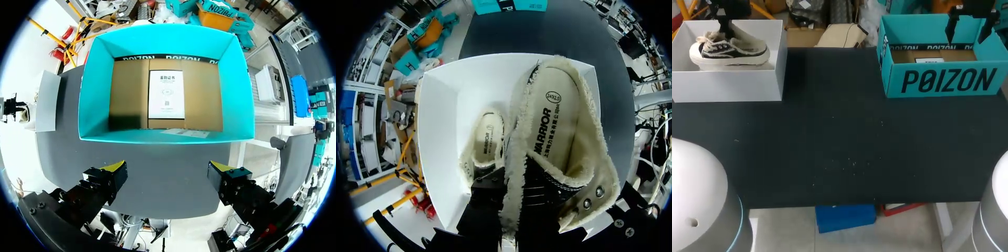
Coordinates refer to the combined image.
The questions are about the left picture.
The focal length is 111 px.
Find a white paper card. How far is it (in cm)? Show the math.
Pixel: (165, 94)
Edge pixels: (149, 95), (183, 95)
Apparent size = 183 - 149 = 34 px
Physical size ≈ 11.2 cm
Distance = focal length × physical size / apparent size = 111 × 11.2 / 34 = 36.6 cm
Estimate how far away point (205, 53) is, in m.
0.293
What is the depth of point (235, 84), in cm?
25.5
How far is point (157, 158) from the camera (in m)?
0.349
